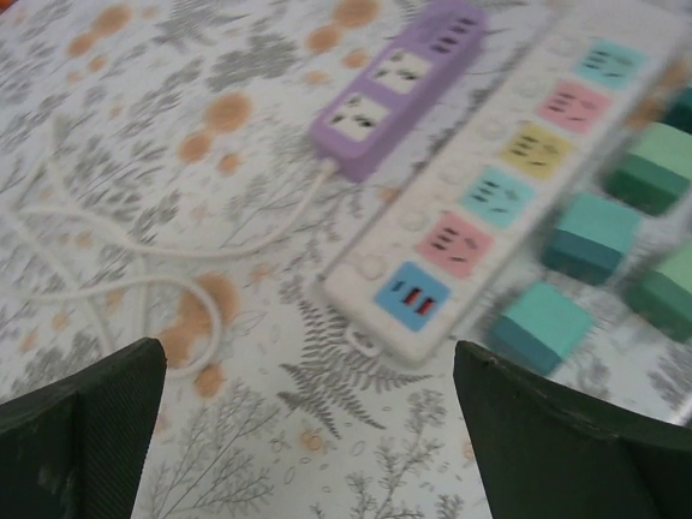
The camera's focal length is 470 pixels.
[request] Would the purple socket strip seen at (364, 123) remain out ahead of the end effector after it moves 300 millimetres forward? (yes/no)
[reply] no
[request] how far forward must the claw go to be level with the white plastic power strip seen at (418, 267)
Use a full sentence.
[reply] The approach depth from the fingertips to the white plastic power strip seen at (418, 267) is about 115 millimetres.
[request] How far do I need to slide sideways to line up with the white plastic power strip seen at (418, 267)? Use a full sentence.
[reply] The sideways correction needed to align the end effector with the white plastic power strip seen at (418, 267) is 68 millimetres right.
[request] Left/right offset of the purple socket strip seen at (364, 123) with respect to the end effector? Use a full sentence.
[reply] To line the gripper up with the purple socket strip seen at (364, 123), it needs to move 40 millimetres right.
